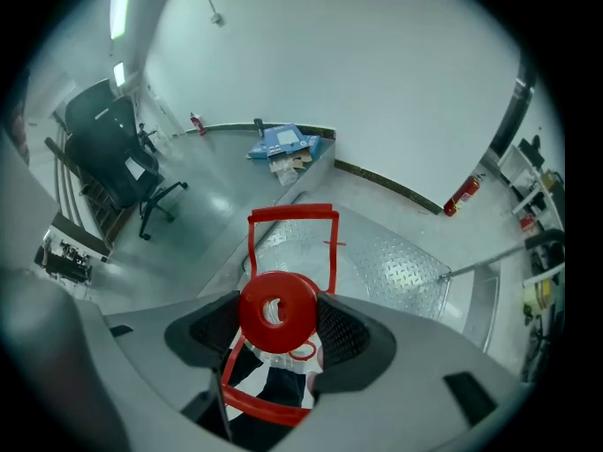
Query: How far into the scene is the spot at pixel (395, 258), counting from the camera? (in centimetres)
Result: Around 54.7 cm.
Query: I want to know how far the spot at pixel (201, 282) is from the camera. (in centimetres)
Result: Around 60.6 cm.
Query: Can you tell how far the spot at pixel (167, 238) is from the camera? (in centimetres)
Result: Around 82.4 cm.
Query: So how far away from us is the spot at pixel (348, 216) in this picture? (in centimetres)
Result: Around 72.1 cm.
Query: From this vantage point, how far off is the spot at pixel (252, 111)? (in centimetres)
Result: Around 114.6 cm.
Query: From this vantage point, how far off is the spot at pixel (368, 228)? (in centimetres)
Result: Around 65.9 cm.
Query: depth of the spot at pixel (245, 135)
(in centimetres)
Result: Around 136.4 cm.
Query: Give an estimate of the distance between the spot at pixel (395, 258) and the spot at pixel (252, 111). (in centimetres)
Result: Around 176.3 cm.
